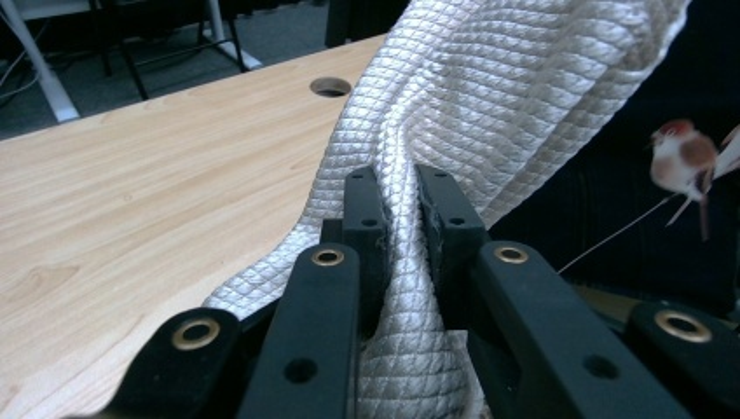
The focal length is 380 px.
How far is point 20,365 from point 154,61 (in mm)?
1855

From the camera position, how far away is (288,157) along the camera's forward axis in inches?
13.93

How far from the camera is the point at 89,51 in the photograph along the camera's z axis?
65.67 inches

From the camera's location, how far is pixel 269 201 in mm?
312

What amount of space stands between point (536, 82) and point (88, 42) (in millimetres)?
2114

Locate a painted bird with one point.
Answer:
(681, 157)

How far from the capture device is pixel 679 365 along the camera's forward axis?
0.052 metres

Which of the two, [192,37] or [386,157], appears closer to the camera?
[386,157]

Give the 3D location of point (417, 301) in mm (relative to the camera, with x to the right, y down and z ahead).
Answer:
(11, 20, 83)

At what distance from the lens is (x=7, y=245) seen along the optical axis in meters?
0.259

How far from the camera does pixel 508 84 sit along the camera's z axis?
4.45 inches

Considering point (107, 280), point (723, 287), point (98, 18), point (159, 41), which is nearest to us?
point (107, 280)

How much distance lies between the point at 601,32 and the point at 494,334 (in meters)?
0.086

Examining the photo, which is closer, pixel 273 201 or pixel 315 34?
pixel 273 201

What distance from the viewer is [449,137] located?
0.389ft

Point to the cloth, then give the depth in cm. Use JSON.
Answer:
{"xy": [489, 96], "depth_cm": 11.6}

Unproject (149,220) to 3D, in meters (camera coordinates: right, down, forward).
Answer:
(-0.167, 0.008, 0.285)

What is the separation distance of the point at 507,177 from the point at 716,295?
1.057ft

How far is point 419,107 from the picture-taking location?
0.124m
